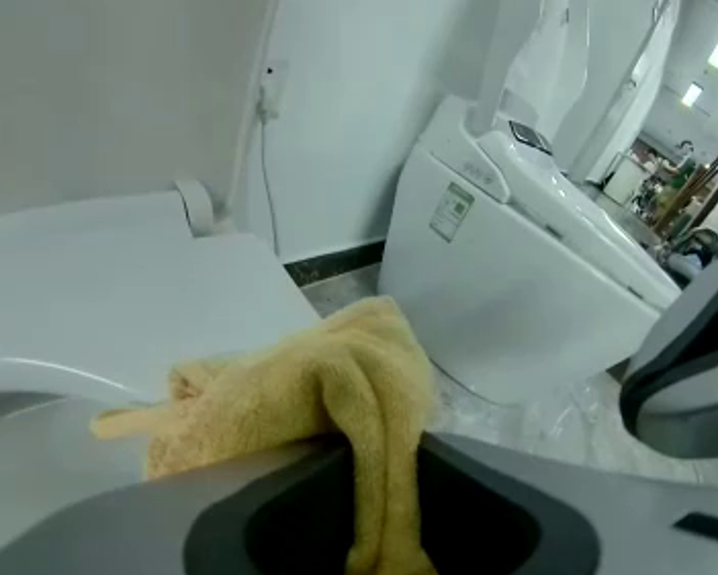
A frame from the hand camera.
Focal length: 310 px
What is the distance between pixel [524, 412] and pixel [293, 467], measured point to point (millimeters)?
820 millimeters
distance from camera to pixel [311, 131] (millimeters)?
495 millimeters
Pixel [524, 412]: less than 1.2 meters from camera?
Yes
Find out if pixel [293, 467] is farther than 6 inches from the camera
No
